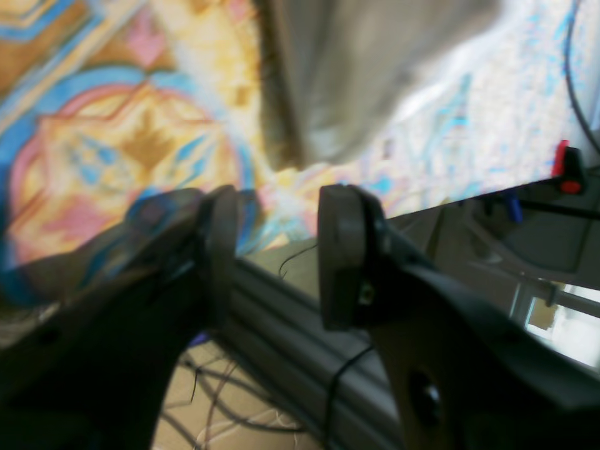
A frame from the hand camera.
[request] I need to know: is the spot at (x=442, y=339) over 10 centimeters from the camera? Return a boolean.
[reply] False
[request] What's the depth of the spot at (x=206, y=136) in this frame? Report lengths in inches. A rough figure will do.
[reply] 5
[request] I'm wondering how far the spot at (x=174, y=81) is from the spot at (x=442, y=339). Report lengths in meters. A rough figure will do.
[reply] 0.11
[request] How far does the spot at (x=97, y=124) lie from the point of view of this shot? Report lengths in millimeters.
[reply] 98
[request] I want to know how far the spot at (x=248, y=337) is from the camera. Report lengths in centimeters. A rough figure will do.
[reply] 27
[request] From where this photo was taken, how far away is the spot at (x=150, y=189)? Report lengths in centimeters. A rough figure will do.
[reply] 11
